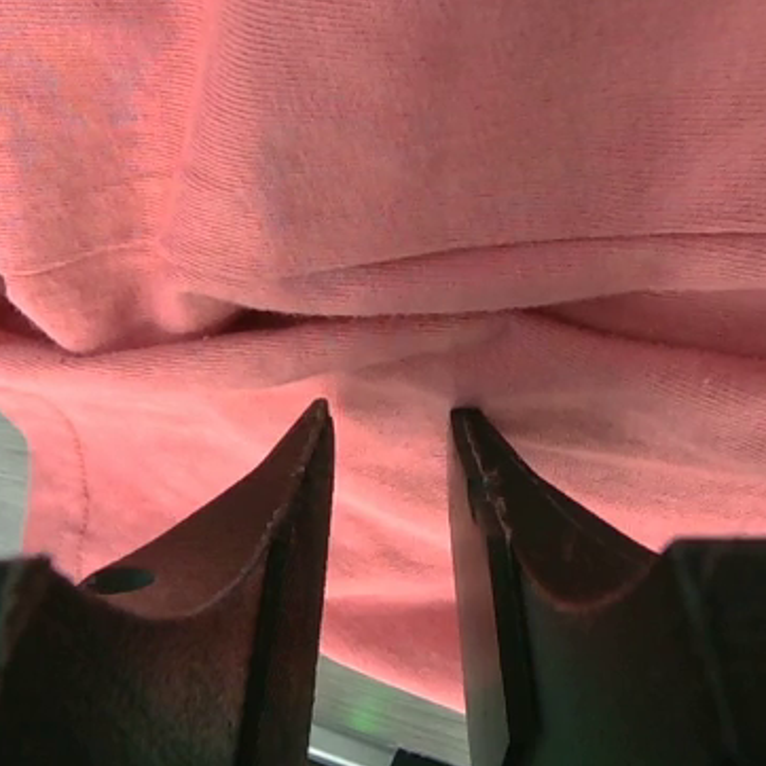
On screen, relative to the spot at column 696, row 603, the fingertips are higher.
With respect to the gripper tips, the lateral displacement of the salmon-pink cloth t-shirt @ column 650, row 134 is 0.030 m to the right.
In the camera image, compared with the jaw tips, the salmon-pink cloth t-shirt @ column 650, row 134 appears higher.
